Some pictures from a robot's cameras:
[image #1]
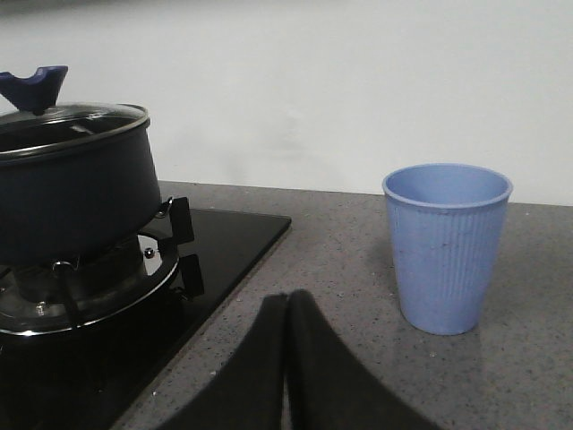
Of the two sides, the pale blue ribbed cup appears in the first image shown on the right.
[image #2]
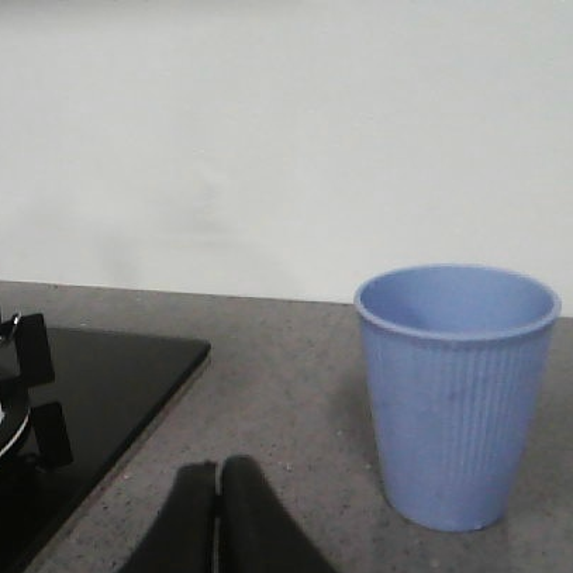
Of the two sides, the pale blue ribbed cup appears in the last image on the right.
